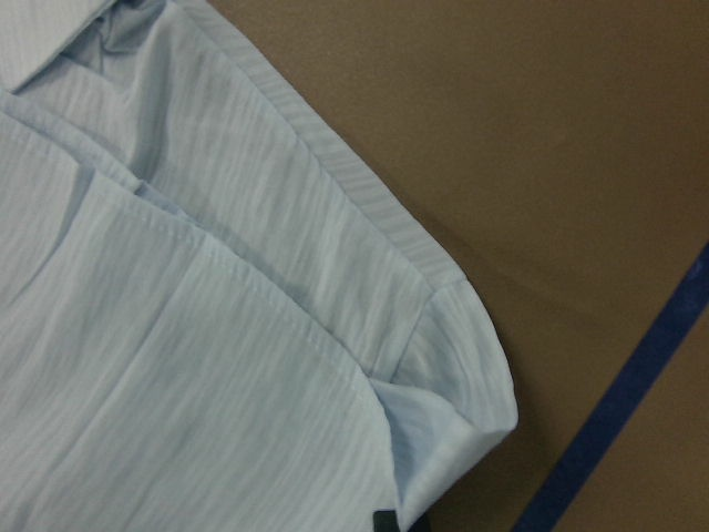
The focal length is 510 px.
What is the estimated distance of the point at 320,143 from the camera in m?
0.180

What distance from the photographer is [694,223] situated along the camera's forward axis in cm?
15.7

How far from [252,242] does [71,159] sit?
0.084 m

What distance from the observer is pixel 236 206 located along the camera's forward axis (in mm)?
188

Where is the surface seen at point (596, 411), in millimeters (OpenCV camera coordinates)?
(76, 46, 161)

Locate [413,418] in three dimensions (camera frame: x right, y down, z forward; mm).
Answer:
(19, 49, 164)

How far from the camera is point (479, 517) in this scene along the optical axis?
0.167 metres

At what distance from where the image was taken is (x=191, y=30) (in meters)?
0.192

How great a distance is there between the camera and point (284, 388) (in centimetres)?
18.1

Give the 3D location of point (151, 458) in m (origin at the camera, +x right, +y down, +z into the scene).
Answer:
(-0.076, 0.072, 0.190)

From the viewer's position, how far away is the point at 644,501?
0.516 feet

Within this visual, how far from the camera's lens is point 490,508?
0.547 ft

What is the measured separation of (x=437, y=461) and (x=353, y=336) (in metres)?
0.049

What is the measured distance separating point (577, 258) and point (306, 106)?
10.5 centimetres

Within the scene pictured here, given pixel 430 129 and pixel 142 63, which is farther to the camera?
pixel 142 63

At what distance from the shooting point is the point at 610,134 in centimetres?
16.2

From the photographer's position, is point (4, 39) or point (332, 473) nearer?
point (332, 473)

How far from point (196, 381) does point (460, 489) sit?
0.328ft

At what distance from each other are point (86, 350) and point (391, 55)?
159 millimetres

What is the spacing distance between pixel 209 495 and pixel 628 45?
0.208m

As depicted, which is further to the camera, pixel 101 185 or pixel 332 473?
pixel 101 185
